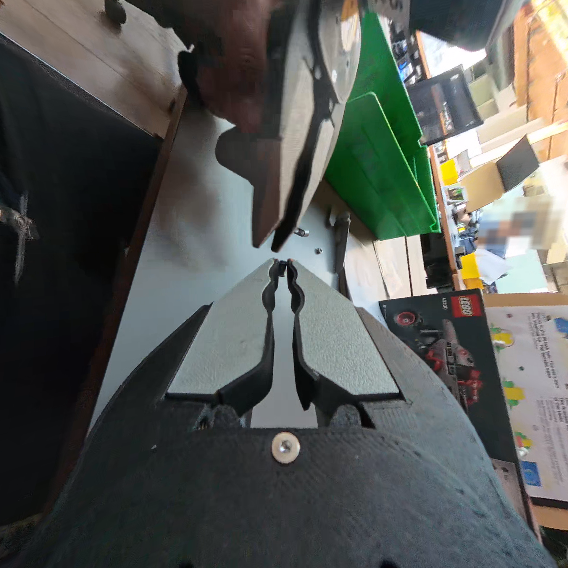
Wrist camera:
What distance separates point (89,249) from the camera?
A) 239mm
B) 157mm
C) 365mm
A
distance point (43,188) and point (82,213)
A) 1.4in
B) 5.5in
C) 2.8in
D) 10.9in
A
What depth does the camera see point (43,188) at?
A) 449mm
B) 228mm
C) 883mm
B
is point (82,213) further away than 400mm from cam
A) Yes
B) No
B
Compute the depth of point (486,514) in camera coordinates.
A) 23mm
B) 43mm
B
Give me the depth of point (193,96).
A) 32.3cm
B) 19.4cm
B
